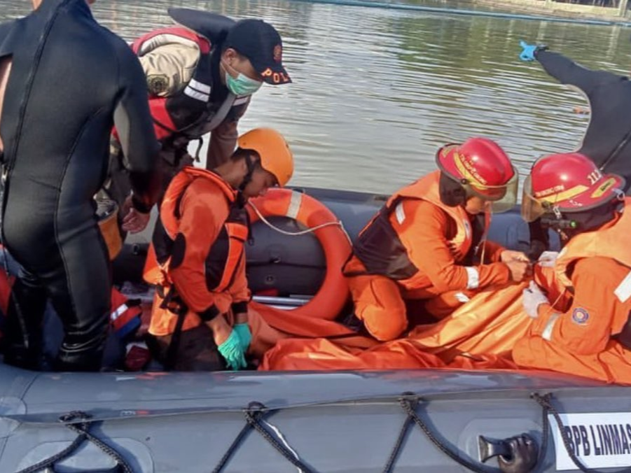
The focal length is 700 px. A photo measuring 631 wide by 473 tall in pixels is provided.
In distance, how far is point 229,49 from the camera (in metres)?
2.33

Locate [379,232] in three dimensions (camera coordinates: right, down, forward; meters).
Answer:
(0.23, -0.01, 2.46)

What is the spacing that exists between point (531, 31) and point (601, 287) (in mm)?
16786

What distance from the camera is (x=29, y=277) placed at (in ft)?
5.97

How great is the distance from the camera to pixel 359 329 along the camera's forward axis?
2.54 meters

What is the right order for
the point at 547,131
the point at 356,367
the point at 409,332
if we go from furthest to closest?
the point at 547,131, the point at 409,332, the point at 356,367

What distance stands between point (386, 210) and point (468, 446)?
0.96 meters

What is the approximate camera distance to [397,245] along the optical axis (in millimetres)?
2410

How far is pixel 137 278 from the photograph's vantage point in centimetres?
272

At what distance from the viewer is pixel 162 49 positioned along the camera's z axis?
2427 mm

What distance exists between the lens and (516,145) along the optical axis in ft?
20.9

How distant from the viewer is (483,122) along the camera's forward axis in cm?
707

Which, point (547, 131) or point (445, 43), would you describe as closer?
point (547, 131)

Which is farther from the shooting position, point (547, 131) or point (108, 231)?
point (547, 131)

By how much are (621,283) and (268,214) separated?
54.4 inches

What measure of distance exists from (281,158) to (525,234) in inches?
52.0

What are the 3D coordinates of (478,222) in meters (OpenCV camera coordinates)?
(0.58, -0.05, 2.48)

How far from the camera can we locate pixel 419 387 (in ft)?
5.97

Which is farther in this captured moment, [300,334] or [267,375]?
[300,334]

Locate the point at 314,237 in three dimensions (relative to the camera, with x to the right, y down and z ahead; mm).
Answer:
(-6, 4, 2746)

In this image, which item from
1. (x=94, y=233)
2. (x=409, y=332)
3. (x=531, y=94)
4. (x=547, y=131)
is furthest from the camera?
(x=531, y=94)

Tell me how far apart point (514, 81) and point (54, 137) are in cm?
886

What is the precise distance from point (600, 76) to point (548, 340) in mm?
1377
